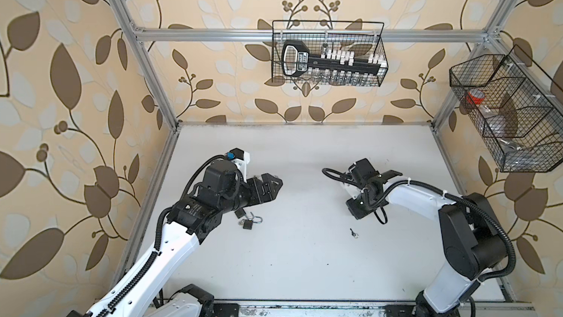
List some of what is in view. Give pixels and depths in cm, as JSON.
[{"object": "red cap in basket", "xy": [474, 94], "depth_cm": 89.1}, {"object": "black padlock", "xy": [247, 224], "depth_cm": 92.5}, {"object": "back wire basket black", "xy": [304, 53], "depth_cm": 84.0}, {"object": "black tool rack with sockets", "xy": [335, 66], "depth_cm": 84.5}, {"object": "side wire basket black", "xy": [527, 124], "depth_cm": 74.3}]
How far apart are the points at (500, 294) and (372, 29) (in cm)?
89.5
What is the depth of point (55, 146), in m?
0.653
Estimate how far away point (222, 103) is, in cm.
118.6
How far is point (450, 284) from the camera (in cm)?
56.4
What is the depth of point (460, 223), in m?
0.482
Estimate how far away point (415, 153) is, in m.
1.142
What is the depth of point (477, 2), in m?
0.865
